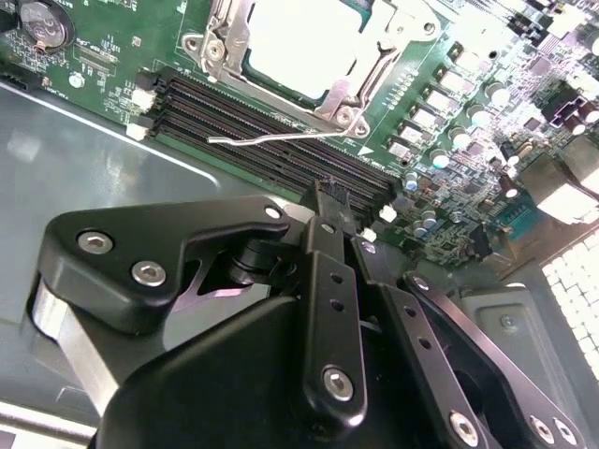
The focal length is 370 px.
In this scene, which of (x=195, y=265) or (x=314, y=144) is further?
(x=314, y=144)

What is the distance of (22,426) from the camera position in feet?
0.358

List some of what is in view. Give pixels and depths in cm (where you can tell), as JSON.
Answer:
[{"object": "silver cpu cover", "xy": [360, 86], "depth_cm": 17.6}, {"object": "thin wire locking lever", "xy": [272, 138]}]

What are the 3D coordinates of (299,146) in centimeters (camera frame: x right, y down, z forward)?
(0.1, -4.1, 20.4)

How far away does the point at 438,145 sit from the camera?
0.647 feet

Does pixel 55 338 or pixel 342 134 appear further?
pixel 342 134

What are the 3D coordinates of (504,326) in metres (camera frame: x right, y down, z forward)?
(0.103, 0.053, 0.183)

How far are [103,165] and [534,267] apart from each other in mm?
237

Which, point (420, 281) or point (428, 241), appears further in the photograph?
point (428, 241)

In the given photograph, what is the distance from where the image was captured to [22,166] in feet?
0.557

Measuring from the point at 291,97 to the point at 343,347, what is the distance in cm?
14.4

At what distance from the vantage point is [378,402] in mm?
73

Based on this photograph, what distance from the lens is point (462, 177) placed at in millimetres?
209

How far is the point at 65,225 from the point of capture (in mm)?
73

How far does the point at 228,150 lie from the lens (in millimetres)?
212

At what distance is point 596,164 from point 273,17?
0.528 feet

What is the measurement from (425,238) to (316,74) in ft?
0.427

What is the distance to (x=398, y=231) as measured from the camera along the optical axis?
24.2 centimetres
